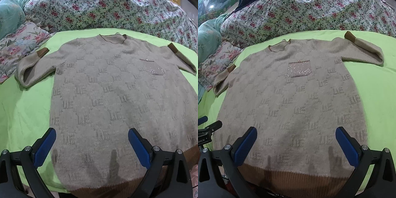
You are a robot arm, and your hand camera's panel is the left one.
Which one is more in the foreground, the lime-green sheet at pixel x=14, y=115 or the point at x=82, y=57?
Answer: The lime-green sheet at pixel x=14, y=115
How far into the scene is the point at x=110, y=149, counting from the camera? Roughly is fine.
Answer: 15 centimetres
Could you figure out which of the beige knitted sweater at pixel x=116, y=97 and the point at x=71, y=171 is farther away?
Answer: The beige knitted sweater at pixel x=116, y=97
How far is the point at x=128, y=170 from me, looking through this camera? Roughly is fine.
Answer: 13 centimetres
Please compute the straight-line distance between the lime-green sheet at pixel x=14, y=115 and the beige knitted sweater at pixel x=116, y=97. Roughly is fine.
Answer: 28 centimetres
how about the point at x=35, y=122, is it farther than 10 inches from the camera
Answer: Nope
